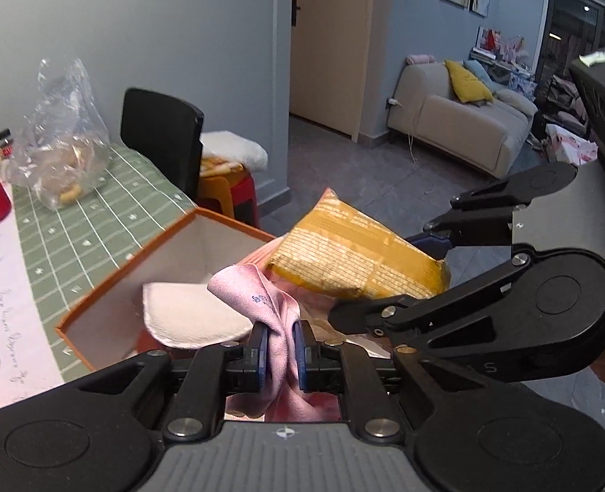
Operator: How far is the limp pink cloth near (259, 298) from me, looking through this camera?
Robot: about 0.15 m
Operator: depth check: pixel (366, 200) beyond pixel (310, 84)? (yes/no)
Robot: no
Operator: Which of these is closer to the viewer: the beige sofa near (459, 129) or pixel (246, 82)?
Robot: pixel (246, 82)
Operator: Could you tell me how far apart the limp pink cloth near (259, 298) and the beige sofa near (459, 129) really are?
Robot: about 2.33 m
Operator: Nearer to camera: pixel (6, 291), or pixel (543, 308)?
Robot: pixel (543, 308)
